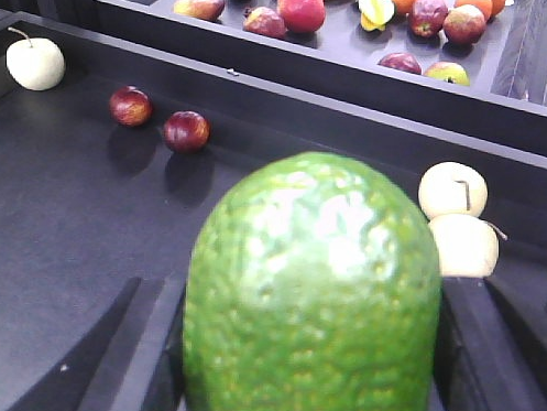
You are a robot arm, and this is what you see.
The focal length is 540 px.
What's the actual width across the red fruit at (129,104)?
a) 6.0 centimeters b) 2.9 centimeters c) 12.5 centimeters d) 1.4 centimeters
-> a
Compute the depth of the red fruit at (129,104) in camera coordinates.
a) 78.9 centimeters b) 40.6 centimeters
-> a
